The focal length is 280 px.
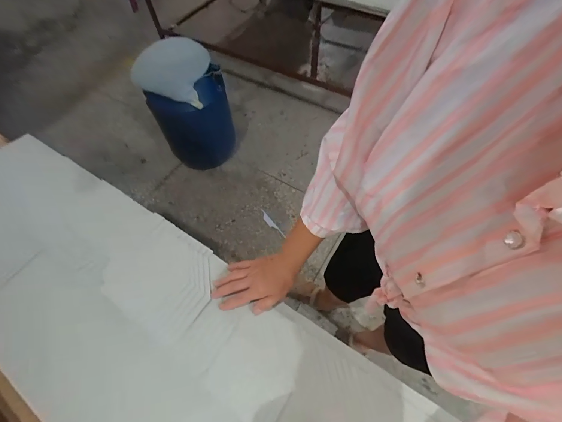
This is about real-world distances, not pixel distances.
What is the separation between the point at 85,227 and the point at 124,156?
1102 mm

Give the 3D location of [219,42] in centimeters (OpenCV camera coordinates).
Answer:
(-51.9, -141.9, 237.6)

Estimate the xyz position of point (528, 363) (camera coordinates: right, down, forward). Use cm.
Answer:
(16.8, 10.3, 19.2)

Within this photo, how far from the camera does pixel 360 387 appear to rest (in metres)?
0.448

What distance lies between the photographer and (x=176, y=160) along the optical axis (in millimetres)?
1624

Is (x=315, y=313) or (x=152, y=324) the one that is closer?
(x=152, y=324)

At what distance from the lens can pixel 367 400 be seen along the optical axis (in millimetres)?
438

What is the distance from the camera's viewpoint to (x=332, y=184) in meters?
0.420

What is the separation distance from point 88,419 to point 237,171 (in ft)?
4.104

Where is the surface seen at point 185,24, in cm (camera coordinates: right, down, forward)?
(-67.7, -132.5, 201.3)

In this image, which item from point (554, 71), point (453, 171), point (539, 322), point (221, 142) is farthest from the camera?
point (221, 142)

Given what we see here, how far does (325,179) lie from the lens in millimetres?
418

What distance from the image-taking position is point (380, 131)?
0.324 meters

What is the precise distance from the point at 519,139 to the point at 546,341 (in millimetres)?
129

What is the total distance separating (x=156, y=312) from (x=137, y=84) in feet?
4.375

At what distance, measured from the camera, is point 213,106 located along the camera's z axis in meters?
1.289

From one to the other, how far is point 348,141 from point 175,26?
2.160 metres

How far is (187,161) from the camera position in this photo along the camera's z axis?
5.216 ft

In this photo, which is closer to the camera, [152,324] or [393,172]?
[393,172]

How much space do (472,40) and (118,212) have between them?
665mm

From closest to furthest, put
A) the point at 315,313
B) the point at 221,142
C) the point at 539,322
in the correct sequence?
1. the point at 539,322
2. the point at 315,313
3. the point at 221,142

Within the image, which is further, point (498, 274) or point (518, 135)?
point (498, 274)

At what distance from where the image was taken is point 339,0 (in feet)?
4.158
